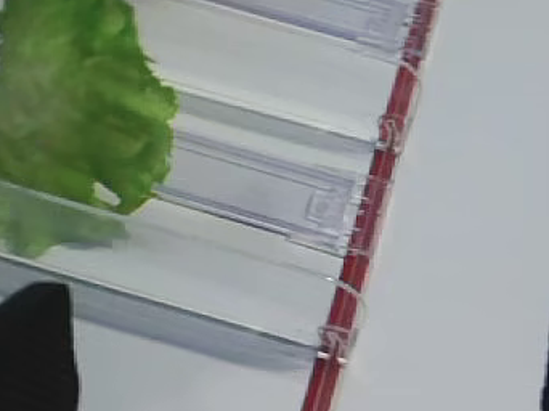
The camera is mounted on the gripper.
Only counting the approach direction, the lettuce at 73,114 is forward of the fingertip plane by one hundred sixty-four millimetres.
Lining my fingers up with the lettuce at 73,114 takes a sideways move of eighty-eight millimetres left.
